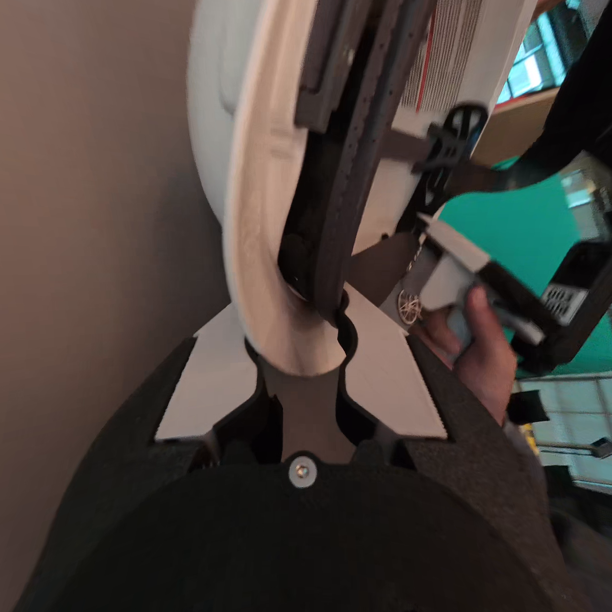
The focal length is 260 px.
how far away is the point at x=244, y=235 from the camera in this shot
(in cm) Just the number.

7.3

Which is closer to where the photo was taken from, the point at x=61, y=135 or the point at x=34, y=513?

point at x=34, y=513

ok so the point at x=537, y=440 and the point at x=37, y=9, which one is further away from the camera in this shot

point at x=537, y=440

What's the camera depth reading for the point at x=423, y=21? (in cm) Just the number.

7.0

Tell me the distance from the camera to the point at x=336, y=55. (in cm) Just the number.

6.6

